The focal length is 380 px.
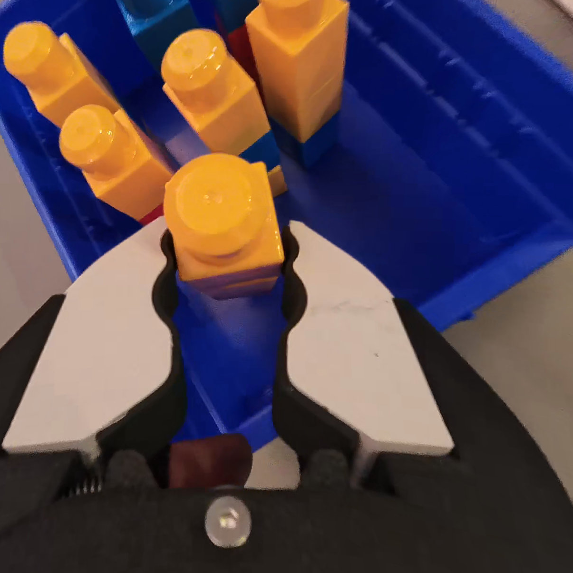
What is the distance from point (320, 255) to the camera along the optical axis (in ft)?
0.357

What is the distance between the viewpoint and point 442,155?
0.783 feet

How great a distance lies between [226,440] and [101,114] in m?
0.136

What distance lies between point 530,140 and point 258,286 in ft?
0.467

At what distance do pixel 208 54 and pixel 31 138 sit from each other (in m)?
0.136

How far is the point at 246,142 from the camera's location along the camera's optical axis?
0.185 metres

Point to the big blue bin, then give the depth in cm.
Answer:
[516,104], 18.0 cm

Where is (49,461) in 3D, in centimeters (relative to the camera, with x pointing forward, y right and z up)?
(5.7, -3.7, -2.7)

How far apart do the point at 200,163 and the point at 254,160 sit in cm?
12.0

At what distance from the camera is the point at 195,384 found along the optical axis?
0.208m

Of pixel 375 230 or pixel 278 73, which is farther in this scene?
pixel 375 230

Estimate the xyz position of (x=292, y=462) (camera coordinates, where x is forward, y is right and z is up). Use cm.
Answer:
(24.8, 0.1, -10.7)

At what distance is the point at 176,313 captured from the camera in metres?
0.246

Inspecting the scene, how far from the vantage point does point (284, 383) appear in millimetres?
74

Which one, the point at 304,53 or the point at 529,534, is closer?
the point at 529,534

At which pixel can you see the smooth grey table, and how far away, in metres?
[565,441], 0.236 metres

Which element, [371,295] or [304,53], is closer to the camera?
[371,295]

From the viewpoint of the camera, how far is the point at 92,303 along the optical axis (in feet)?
0.277

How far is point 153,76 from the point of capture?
29.2 cm
